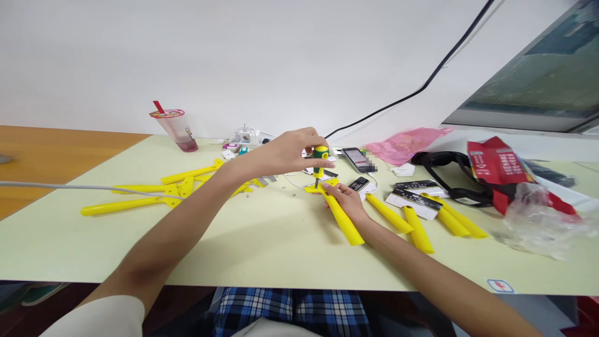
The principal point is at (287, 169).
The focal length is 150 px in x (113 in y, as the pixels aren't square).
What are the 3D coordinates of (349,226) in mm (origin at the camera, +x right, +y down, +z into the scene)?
(126, 155, 301)

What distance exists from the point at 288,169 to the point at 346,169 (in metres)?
0.39

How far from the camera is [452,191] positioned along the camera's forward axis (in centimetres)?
44.9

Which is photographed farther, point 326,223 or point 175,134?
point 175,134

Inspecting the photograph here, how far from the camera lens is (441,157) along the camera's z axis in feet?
1.67

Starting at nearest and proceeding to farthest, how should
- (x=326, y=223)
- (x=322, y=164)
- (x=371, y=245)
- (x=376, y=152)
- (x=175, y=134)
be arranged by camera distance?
1. (x=322, y=164)
2. (x=371, y=245)
3. (x=326, y=223)
4. (x=175, y=134)
5. (x=376, y=152)

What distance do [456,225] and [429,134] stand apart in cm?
40.0

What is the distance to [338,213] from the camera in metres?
0.32

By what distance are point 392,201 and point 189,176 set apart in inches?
23.55

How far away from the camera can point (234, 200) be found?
0.40 meters

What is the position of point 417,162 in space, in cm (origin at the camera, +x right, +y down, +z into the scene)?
(49.8, -3.6, 56.5)

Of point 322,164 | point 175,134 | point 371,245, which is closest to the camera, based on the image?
point 322,164

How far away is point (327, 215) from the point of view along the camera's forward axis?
0.38m

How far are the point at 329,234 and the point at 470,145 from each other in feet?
2.35

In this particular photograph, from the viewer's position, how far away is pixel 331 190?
351 mm

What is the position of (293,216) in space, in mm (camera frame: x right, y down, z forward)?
(15, 157, 371)

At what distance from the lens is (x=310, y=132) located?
25.2 cm

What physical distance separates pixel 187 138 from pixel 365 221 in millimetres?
629

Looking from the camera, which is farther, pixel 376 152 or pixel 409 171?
pixel 376 152

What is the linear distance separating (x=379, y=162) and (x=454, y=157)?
0.22 metres

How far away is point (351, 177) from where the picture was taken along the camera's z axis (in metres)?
0.51

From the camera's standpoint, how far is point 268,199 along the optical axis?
40.8cm
